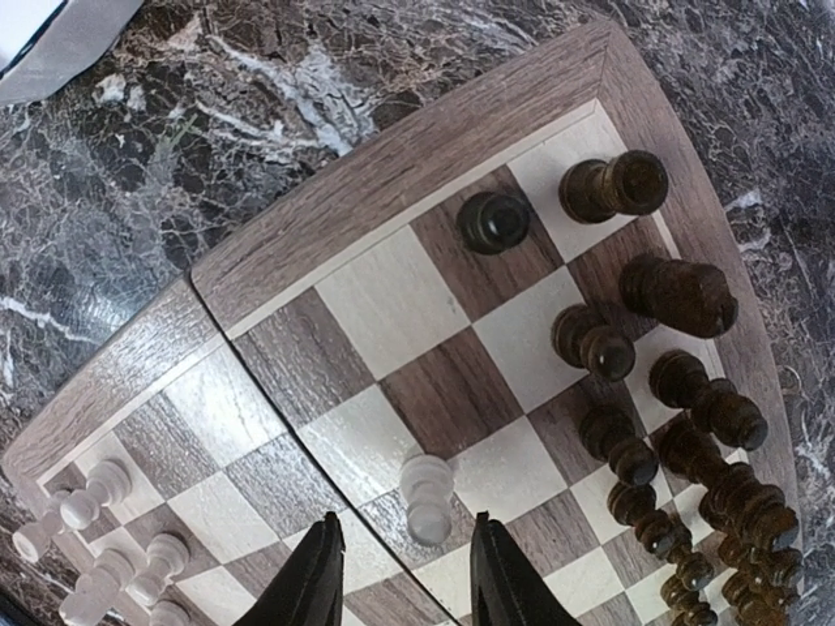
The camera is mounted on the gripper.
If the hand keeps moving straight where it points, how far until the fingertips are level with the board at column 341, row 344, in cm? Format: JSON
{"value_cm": 4.0}
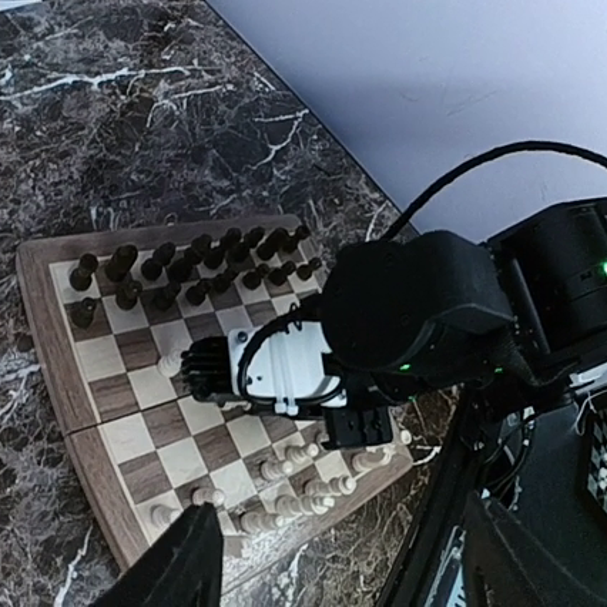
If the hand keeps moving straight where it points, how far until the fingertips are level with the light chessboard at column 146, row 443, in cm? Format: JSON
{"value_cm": 16.6}
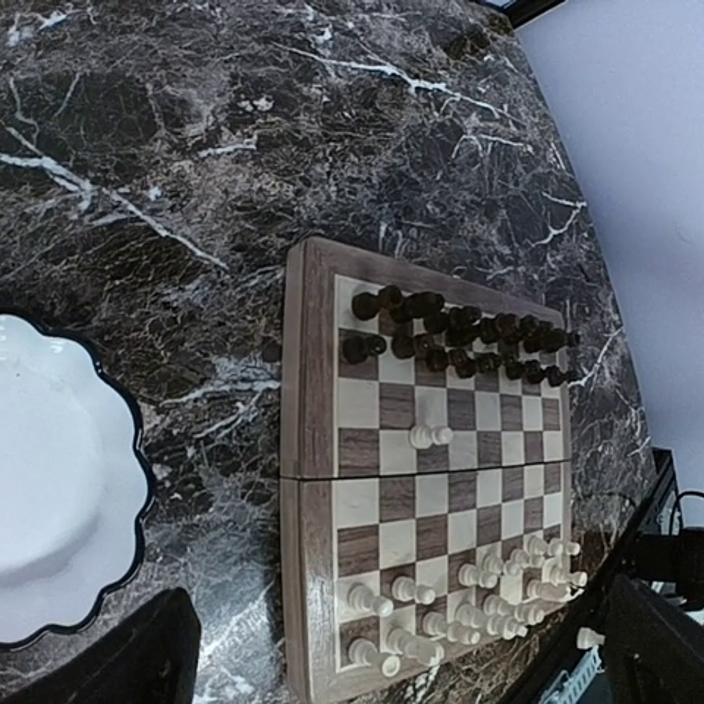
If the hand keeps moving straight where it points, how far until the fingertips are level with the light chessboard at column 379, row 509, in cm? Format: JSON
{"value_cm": 17.1}
